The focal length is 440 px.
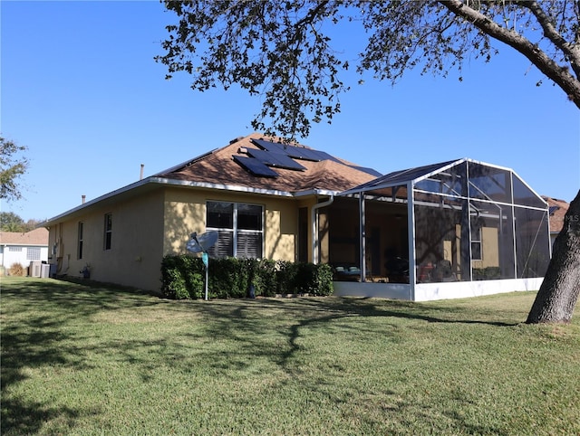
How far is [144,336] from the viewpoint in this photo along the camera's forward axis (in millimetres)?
6469

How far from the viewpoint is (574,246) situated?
7020 mm

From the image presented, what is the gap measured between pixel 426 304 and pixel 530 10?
21.3ft

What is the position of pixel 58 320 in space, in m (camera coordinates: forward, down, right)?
(7.52, 1.75, -3.93)

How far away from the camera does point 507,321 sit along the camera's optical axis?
314 inches

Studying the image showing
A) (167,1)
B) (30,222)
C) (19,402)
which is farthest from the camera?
(30,222)

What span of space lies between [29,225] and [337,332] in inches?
2763

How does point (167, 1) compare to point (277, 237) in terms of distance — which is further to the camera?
point (277, 237)

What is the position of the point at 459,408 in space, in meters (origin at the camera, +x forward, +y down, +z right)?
(3.91, 1.68, 1.49)

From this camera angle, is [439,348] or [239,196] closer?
[439,348]

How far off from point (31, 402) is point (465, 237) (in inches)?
444

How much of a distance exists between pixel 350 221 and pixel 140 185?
19.9ft

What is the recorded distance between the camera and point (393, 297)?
38.0ft

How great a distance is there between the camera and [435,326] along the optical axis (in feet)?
24.8

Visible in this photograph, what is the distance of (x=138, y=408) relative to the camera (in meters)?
3.80

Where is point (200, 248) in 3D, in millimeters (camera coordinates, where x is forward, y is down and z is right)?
(10984, 753, -2214)

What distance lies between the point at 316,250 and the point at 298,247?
2.62 feet

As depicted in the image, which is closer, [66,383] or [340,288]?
[66,383]

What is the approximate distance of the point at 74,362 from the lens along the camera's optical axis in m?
5.11

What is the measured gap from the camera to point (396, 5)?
30.4ft

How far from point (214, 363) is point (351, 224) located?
28.3 ft

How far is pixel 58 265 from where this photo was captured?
73.0ft

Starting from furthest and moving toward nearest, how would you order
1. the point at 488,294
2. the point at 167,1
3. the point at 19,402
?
the point at 488,294 → the point at 167,1 → the point at 19,402
